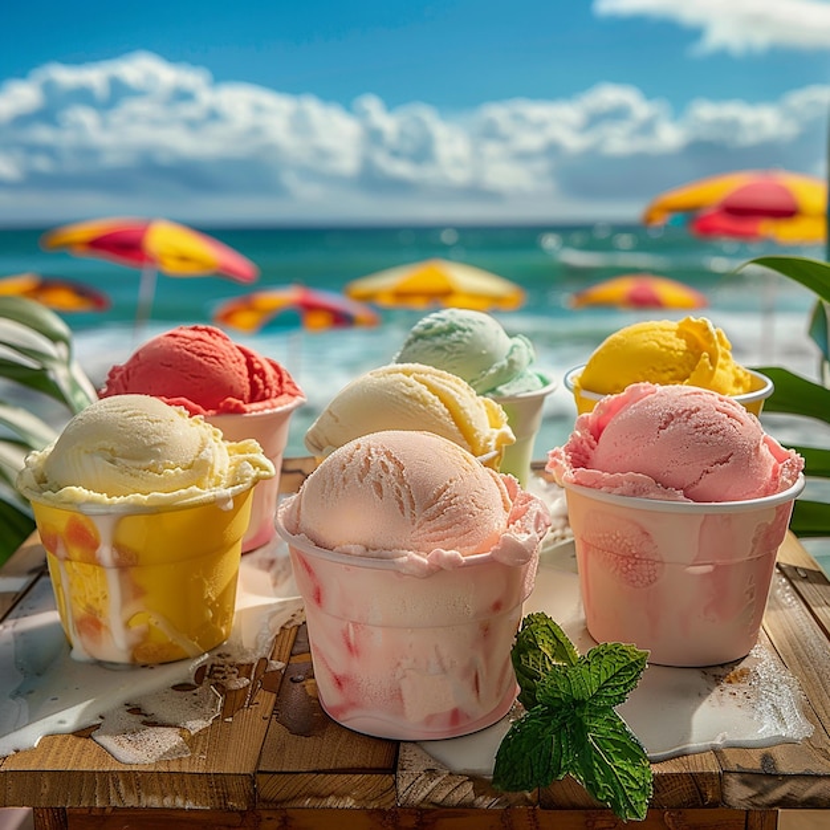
Width-wise, the ice cream cup @ <410, 641> comes in at 0.072 meters.
The longest measurement of the vanilla ice cream scoop @ <138, 456> is around 0.086 meters.
The camera's distance to the yellow ice cream cup @ <146, 576> comes out to 0.535 meters.
The longest measurement of the strawberry ice cream scoop @ <416, 504> is around 0.085 meters.
The range from the camera to the vanilla ice cream scoop @ <138, 456> is 0.531 meters.
